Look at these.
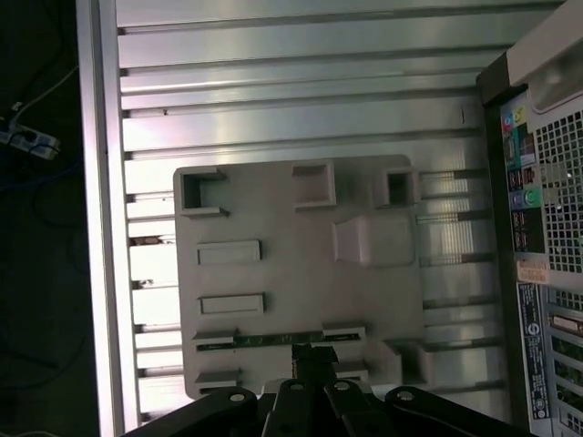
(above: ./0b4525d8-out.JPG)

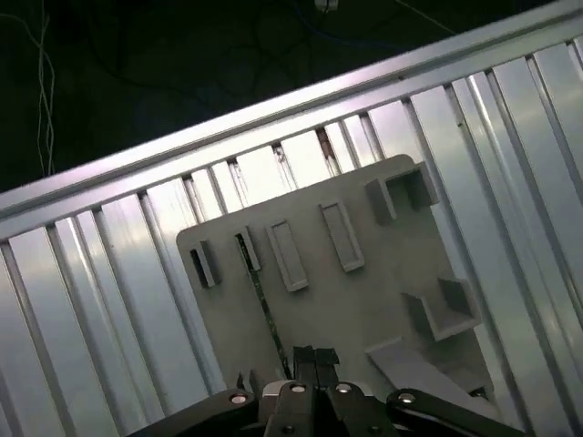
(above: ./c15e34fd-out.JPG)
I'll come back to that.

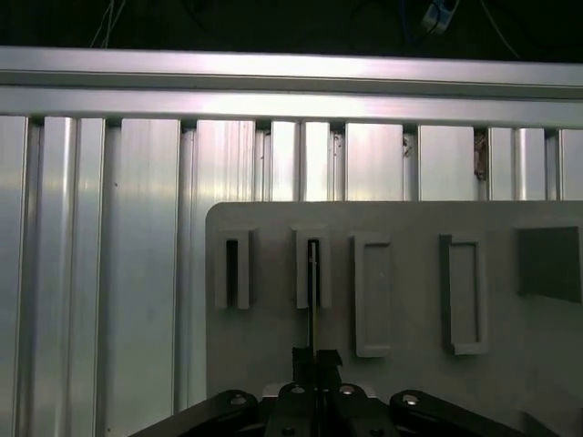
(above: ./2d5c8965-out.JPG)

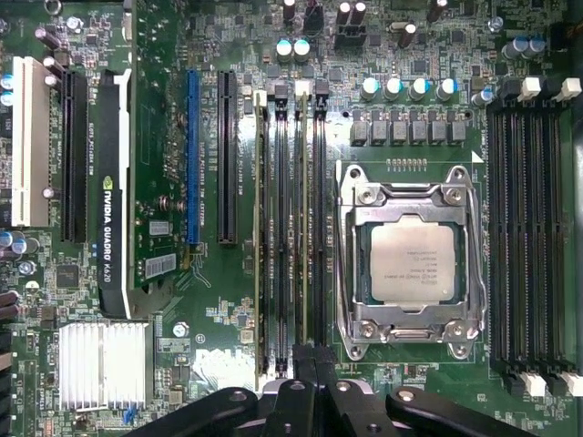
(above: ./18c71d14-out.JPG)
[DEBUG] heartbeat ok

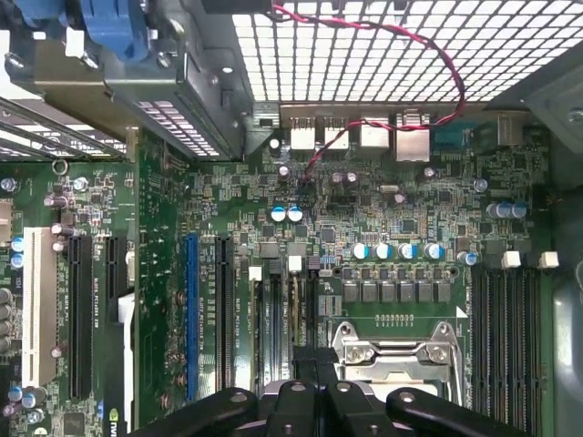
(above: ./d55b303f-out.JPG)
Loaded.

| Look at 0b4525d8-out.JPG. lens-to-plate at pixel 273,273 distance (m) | 0.323 |
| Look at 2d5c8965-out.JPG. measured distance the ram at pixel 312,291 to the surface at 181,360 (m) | 0.081 |
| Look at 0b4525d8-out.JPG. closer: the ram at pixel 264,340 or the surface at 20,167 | ram at pixel 264,340 |
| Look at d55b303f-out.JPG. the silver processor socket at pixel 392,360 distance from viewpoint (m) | 0.199 |
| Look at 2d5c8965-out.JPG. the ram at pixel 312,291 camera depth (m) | 0.163 |
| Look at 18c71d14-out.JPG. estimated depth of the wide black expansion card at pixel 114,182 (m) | 0.123 |
